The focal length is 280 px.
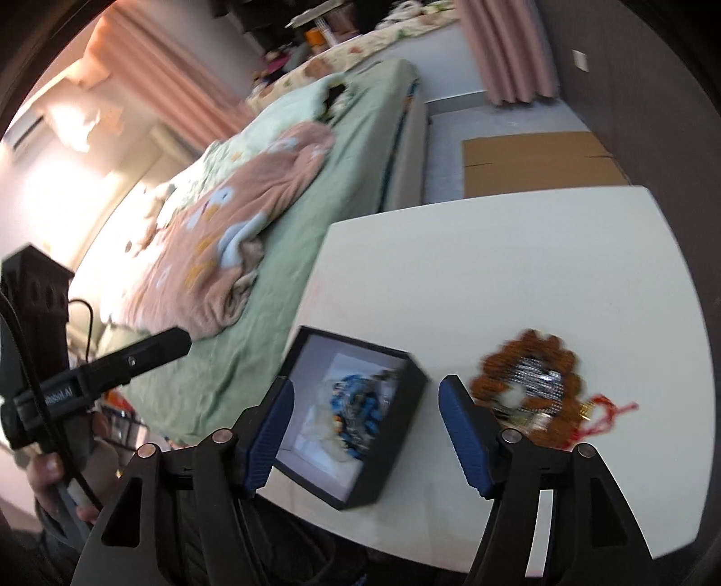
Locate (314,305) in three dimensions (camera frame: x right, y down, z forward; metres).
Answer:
(-0.058, -0.006, 0.320)

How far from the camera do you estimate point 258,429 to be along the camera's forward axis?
7.9 cm

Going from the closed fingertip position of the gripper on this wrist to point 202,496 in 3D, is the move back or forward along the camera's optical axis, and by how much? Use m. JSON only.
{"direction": "back", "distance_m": 0.081}

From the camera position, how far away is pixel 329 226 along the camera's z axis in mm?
413

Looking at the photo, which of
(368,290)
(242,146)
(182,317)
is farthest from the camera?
(242,146)

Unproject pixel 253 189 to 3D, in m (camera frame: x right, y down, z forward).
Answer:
(-0.232, -0.254, 0.511)

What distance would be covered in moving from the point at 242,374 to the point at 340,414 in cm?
17.4

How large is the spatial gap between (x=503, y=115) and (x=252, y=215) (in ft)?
4.636

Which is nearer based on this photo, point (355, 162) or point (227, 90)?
point (355, 162)

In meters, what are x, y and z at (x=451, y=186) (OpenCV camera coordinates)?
(0.337, -0.478, 0.962)

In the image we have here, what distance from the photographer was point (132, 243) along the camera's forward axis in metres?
1.154

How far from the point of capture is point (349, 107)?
715mm

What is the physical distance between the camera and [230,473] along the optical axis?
0.200 feet

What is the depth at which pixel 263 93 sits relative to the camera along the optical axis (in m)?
1.374

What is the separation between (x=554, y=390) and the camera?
15.4 cm

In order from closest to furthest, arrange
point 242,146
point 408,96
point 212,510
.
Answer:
point 212,510 → point 242,146 → point 408,96

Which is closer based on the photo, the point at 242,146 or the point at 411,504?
the point at 411,504

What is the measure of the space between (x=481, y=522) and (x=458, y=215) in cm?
29.3

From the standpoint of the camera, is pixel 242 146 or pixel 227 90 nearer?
pixel 242 146

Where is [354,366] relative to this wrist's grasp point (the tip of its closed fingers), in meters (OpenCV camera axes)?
(-0.010, 0.015, 0.123)

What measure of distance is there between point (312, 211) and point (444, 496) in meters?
0.441

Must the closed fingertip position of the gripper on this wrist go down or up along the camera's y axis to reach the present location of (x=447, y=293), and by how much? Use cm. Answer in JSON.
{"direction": "up", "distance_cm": 5.2}

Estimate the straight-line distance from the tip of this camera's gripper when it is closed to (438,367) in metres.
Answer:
0.106

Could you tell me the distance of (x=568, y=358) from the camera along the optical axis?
0.505 ft

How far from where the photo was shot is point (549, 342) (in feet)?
0.540

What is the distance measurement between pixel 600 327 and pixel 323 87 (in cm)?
97.7

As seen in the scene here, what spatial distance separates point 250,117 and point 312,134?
1451 millimetres
